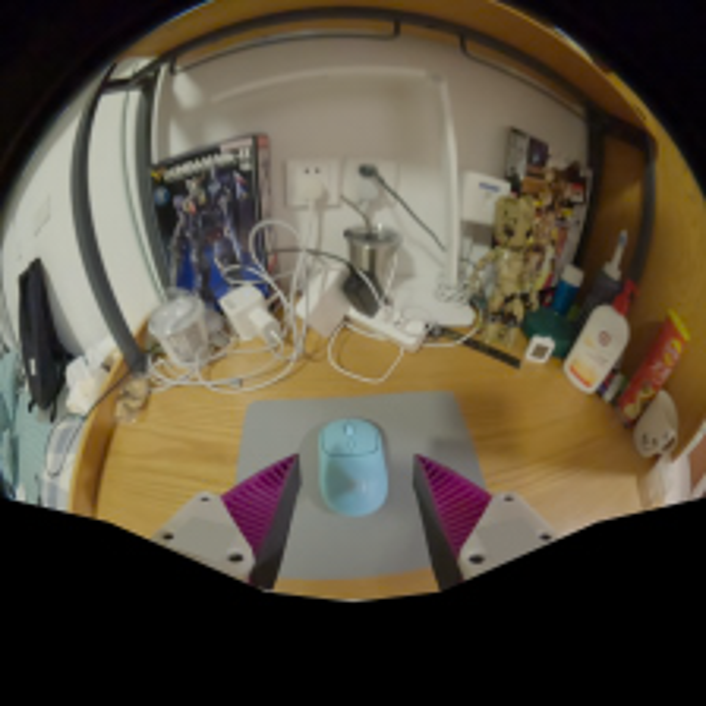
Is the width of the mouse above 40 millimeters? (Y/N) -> Y.
